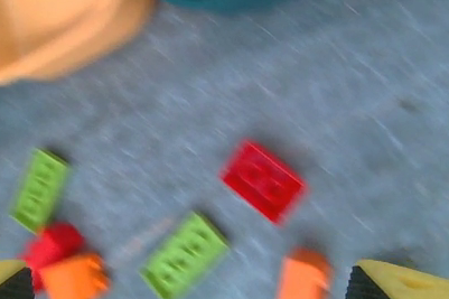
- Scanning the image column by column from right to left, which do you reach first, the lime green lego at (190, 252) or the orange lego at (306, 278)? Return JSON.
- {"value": "the orange lego"}
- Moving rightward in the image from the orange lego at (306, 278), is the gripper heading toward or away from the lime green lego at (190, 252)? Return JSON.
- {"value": "away from"}
